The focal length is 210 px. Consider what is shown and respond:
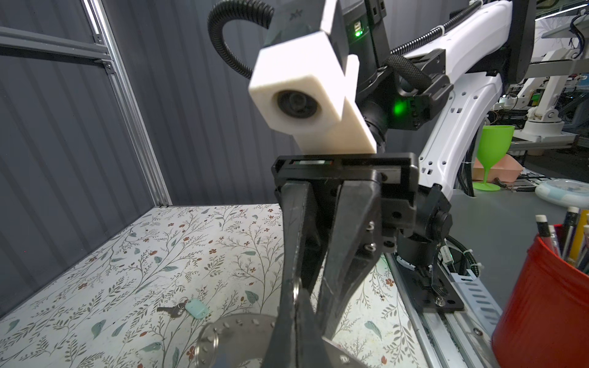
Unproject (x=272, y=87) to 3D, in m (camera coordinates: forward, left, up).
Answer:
(0.079, 0.009, 0.035)

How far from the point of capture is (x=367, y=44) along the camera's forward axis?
0.159 metres

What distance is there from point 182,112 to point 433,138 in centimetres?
68.7

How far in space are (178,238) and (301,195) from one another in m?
0.532

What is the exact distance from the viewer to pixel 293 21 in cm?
7.9

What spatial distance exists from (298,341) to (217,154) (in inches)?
27.67

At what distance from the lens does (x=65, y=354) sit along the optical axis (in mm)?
308

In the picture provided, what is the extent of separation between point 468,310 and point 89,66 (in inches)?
38.74

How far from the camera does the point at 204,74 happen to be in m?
0.612

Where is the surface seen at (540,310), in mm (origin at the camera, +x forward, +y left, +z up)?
(203, -242, -116)

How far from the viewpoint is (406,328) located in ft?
0.974

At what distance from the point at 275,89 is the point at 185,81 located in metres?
0.684

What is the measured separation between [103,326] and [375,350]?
0.432 m

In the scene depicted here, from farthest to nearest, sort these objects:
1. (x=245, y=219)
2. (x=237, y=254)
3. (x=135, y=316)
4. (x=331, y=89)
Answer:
(x=245, y=219) > (x=237, y=254) > (x=135, y=316) > (x=331, y=89)

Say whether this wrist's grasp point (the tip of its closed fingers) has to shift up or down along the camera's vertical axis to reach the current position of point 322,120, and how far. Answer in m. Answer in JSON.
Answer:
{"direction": "up", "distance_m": 0.077}

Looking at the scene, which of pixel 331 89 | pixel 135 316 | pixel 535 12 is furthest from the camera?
pixel 135 316

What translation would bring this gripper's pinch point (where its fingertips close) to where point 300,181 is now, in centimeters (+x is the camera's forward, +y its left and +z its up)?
(4.6, -0.5, 5.3)

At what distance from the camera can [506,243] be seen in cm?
42.3

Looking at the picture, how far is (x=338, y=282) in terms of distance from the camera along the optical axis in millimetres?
103

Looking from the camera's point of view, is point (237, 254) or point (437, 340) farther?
point (237, 254)

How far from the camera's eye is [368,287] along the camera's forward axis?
0.362 meters

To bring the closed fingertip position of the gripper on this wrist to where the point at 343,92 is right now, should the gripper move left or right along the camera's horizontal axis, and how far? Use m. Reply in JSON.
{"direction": "right", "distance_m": 0.021}

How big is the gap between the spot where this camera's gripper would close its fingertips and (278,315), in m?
0.018

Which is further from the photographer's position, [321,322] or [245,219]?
[245,219]

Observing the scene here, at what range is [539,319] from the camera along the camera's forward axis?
20.4 centimetres

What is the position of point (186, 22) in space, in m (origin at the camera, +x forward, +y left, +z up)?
(0.567, 0.296, 0.415)
